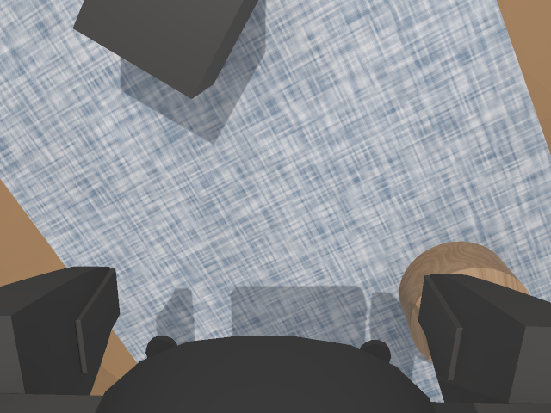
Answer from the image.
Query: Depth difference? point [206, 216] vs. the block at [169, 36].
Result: 0.071 m
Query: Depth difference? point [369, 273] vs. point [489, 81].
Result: 0.034 m
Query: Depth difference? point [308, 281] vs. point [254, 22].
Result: 0.041 m
